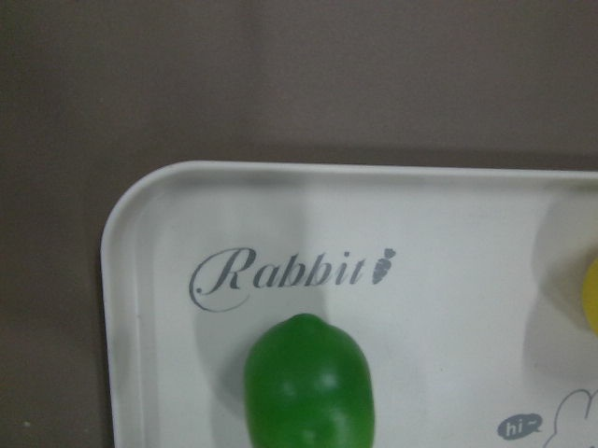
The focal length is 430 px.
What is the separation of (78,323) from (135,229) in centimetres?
4.5

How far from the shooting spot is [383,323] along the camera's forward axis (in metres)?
0.201

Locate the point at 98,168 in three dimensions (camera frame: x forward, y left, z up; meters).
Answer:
(0.157, 0.073, 0.021)

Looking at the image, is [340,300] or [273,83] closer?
[273,83]

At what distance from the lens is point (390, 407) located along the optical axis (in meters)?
0.215

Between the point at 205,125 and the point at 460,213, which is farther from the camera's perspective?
the point at 460,213

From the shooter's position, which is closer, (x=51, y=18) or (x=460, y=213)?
(x=51, y=18)

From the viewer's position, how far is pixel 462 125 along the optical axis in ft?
0.604

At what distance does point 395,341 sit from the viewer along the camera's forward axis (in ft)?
0.673

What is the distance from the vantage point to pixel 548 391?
0.776 ft

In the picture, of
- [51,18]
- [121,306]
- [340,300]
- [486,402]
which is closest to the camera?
[51,18]

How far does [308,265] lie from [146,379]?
0.083m

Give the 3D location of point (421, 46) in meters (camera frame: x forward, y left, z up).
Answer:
(0.171, -0.048, 0.071)

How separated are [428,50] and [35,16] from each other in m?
0.141

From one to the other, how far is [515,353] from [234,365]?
5.66 inches

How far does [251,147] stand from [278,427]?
103 millimetres

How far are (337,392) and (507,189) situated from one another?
0.388 feet

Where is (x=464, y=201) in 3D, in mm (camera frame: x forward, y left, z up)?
(193, -74, 11)

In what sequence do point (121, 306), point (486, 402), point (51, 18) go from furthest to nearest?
point (486, 402) → point (121, 306) → point (51, 18)

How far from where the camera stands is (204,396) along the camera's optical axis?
0.190 m

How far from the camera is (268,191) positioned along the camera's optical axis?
6.79 inches

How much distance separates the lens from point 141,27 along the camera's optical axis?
5.84 inches

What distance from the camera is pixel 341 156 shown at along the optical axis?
176 millimetres
